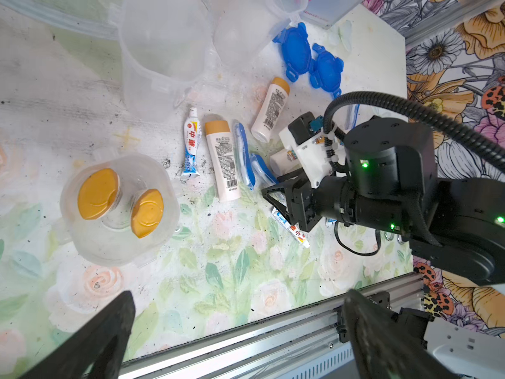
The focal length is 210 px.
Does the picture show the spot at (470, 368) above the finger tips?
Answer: no
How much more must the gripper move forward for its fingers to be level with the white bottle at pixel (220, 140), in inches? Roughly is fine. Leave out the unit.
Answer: 10
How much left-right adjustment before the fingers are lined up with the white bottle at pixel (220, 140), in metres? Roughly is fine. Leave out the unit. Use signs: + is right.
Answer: -0.03
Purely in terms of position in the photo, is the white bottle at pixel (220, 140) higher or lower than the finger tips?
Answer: higher
